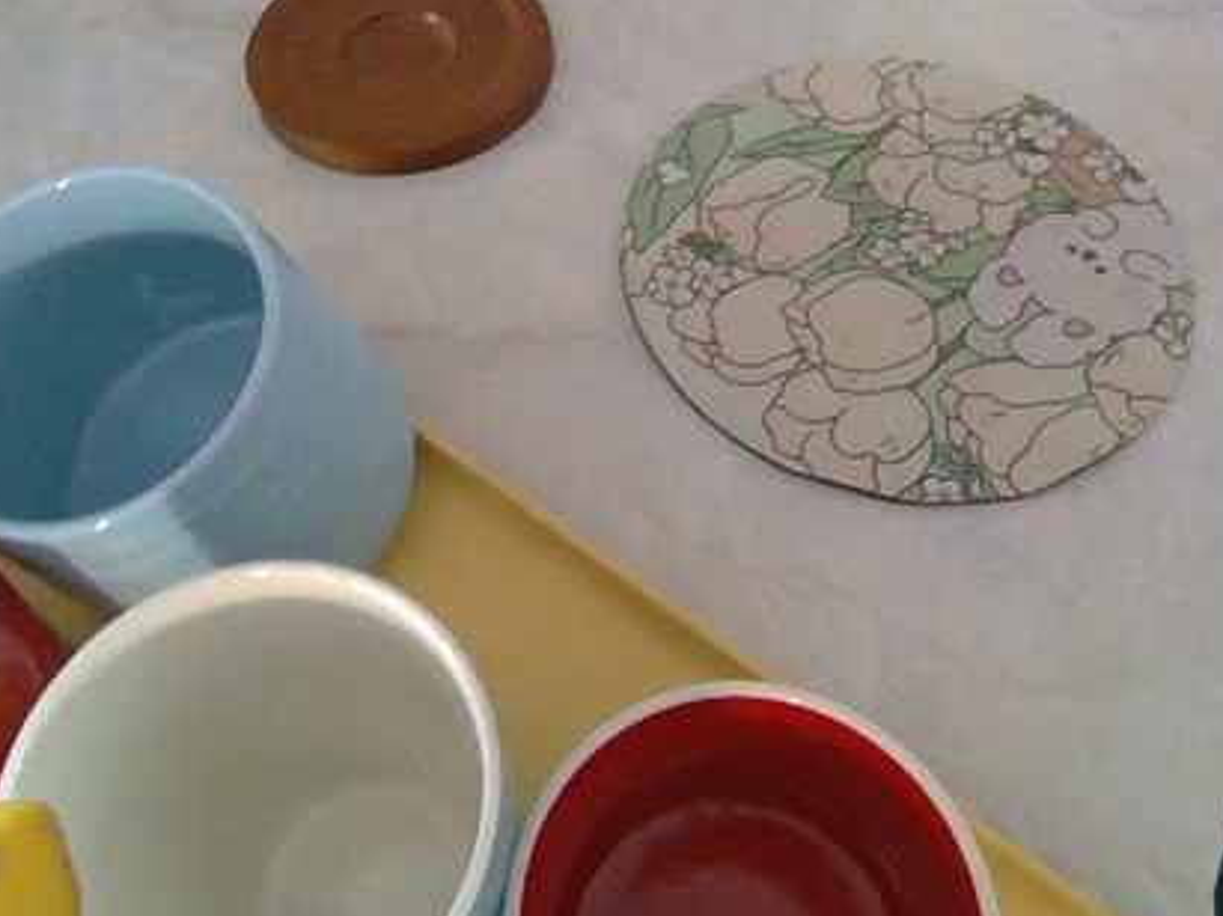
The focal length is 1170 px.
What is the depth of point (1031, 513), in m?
0.33
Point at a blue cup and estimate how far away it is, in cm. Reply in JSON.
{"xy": [123, 373], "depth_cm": 33.2}
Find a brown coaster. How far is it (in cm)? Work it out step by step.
Location: (400, 57)
Edges: (245, 59), (554, 59)
Apparent size = 554 - 245 = 309 px
Physical size ~ 11.2 cm
Distance = focal length * physical size / apparent size = 1170 * 11.2 / 309 = 42.4 cm
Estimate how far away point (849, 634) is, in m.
0.31
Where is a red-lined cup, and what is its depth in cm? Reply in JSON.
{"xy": [748, 911], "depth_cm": 26.6}
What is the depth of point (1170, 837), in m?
0.28
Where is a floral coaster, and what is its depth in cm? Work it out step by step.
Location: (912, 272)
Edges: (631, 188), (1180, 376)
Apparent size = sqrt((1180 - 631)**2 + (376 - 188)**2) = 580 px
Physical size ~ 18.2 cm
Distance = focal length * physical size / apparent size = 1170 * 18.2 / 580 = 36.7 cm
